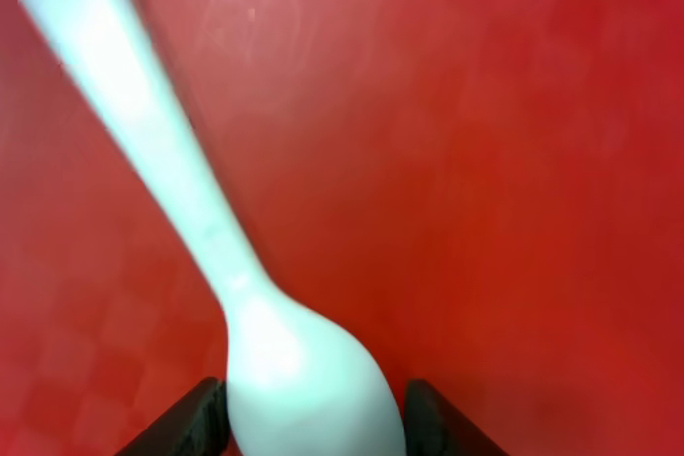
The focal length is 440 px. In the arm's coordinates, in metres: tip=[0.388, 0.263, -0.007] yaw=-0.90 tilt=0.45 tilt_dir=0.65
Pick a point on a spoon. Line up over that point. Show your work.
Spoon: pixel (291, 376)
Going straight down, the gripper lands at: (312, 400)
Error right in the image ≈ -0.004 m
Error up in the image ≈ 0.006 m
Image right, in the arm's axes = (cos(yaw), sin(yaw)) = (cos(-0.90), sin(-0.90)) = (0.622, -0.783)
Image up, in the arm's axes = (-sin(yaw), cos(yaw)) = (0.783, 0.622)
Move = error right × image right + error up × image up = -0.004 × (0.622, -0.783) + 0.006 × (0.783, 0.622) = (0.002, 0.007) m
Target = tip + move = (0.388, 0.263) + (0.002, 0.007) = (0.390, 0.270) m
Length of the move = √(0.002² + 0.007²) = 0.007 m
Lined up before the move (within 0.02 m)? 0.007 < 0.02, so yes
